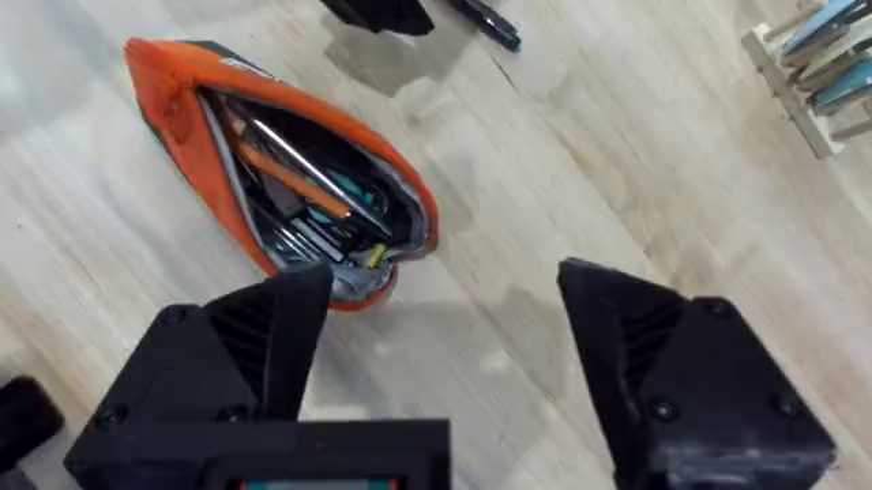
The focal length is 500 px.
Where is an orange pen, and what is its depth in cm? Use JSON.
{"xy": [293, 177], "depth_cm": 33.5}
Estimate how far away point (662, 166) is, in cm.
41.4
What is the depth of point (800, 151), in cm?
43.1
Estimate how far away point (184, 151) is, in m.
0.326
